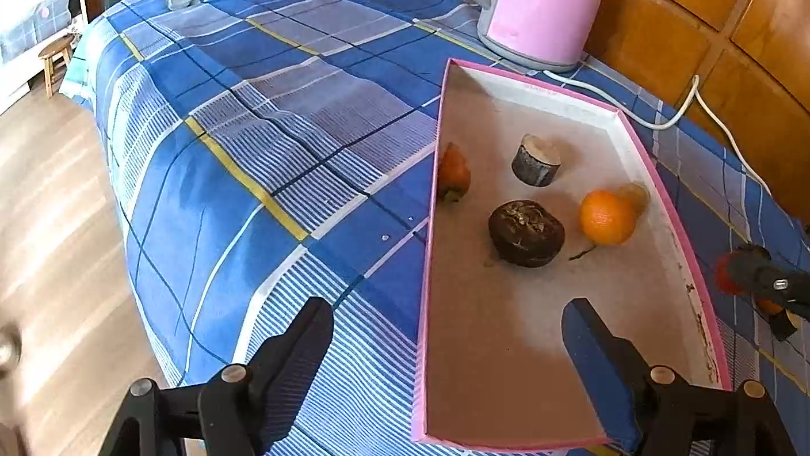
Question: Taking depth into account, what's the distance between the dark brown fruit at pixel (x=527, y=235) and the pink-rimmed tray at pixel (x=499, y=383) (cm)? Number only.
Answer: 8.0

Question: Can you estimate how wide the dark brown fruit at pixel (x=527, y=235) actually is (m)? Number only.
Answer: 0.043

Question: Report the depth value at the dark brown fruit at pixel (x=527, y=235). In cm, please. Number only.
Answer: 18.9

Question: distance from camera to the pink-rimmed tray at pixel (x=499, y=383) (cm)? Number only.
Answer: 15.4

